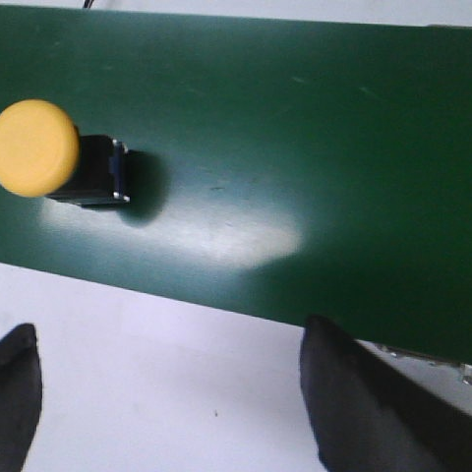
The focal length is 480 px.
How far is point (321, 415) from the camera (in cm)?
10.3
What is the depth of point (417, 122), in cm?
22.6
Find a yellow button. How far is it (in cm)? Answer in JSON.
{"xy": [33, 147], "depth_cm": 18.1}
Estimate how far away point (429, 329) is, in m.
0.218
